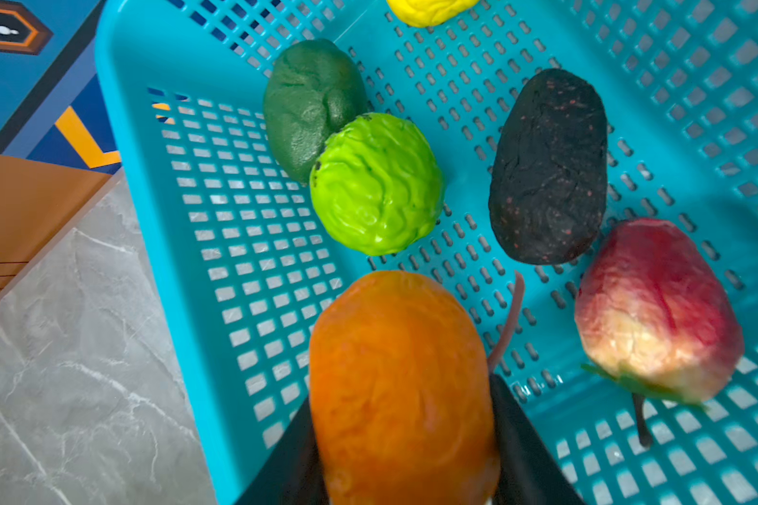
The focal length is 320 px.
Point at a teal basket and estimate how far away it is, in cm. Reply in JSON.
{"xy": [720, 29], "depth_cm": 11.9}
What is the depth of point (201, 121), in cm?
20.6
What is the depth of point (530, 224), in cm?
14.0
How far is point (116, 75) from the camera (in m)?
0.182
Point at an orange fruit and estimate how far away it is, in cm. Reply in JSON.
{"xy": [401, 409], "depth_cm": 6.6}
